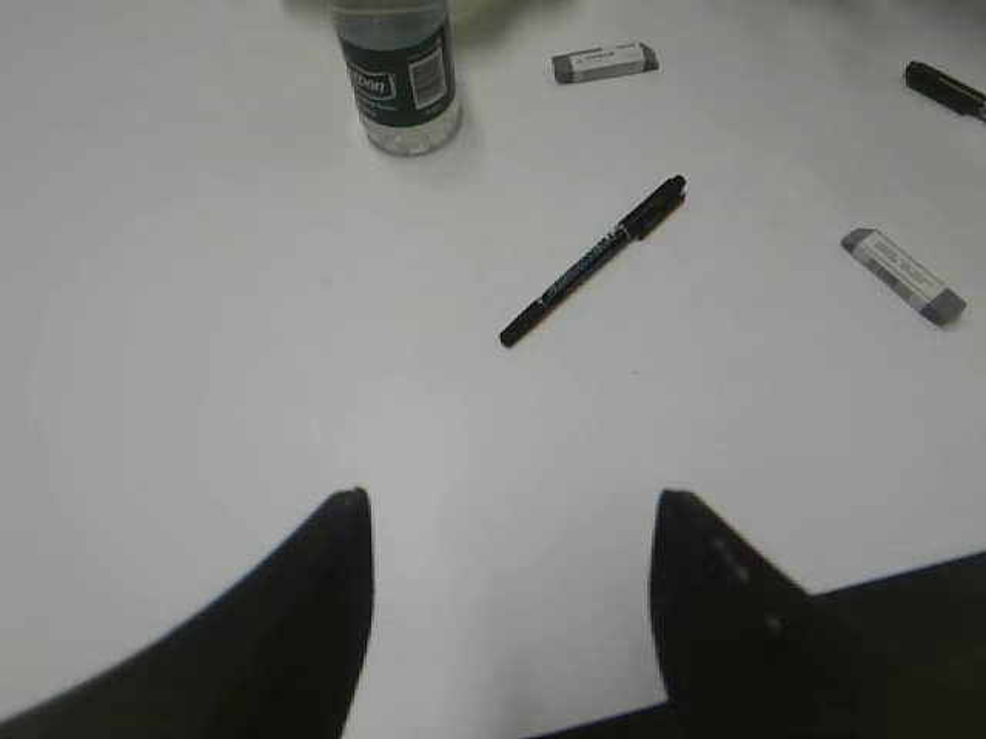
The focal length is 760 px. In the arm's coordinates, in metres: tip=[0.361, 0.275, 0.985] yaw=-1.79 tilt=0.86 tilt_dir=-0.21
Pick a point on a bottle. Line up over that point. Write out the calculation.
Bottle: at (399, 77)
Spot straight below the gripper: (506, 679)
Offset right in the picture ≈ -0.054 m
Offset up in the picture ≈ 0.275 m
Picture right, in the arm's axes = (cos(yaw), sin(yaw)) = (cos(-1.79), sin(-1.79)) = (-0.217, -0.976)
Picture up, in the arm's axes = (-sin(yaw), cos(yaw)) = (0.976, -0.217)
Move = offset right · picture right + offset up · picture up = -0.054 · (-0.217, -0.976) + 0.275 · (0.976, -0.217) = (0.280, -0.007) m
Target = tip + move = (0.361, 0.275) + (0.280, -0.007) = (0.641, 0.268) m
Distance to move = √(0.280² + (-0.007)²) = 0.280 m
Lined up to begin with (within 0.02 m)? 0.280 ≥ 0.02, so no
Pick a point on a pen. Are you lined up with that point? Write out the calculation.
Pen: at (592, 264)
Spot straight below the gripper: (506, 679)
Offset right in the picture ≈ 0.044 m
Offset up in the picture ≈ 0.194 m
Picture right, in the arm's axes = (cos(yaw), sin(yaw)) = (cos(-1.79), sin(-1.79)) = (-0.217, -0.976)
Picture up, in the arm's axes = (-sin(yaw), cos(yaw)) = (0.976, -0.217)
Move = offset right · picture right + offset up · picture up = 0.044 · (-0.217, -0.976) + 0.194 · (0.976, -0.217) = (0.180, -0.085) m
Target = tip + move = (0.361, 0.275) + (0.180, -0.085) = (0.541, 0.190) m
Distance to move = √(0.180² + (-0.085)²) = 0.199 m
Lined up (within 0.02 m)? 0.199 ≥ 0.02, so no
